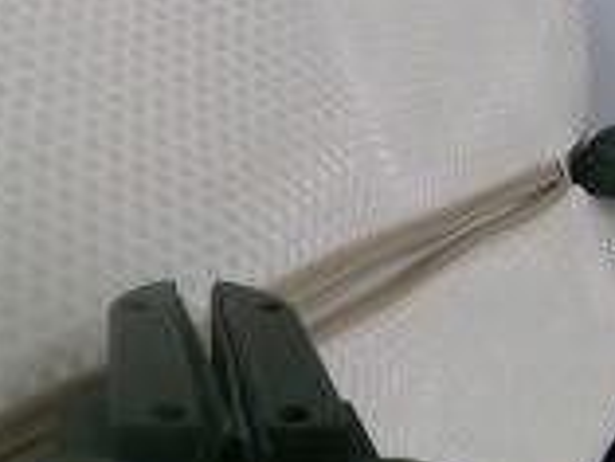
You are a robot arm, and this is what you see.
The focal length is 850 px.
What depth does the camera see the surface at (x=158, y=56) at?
173 millimeters.
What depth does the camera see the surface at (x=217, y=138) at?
181 millimeters.
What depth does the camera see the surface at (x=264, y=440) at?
78 millimeters.
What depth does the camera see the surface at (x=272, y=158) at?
192 millimeters.
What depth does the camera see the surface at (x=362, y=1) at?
241 millimeters.
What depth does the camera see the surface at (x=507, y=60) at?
303 millimeters.
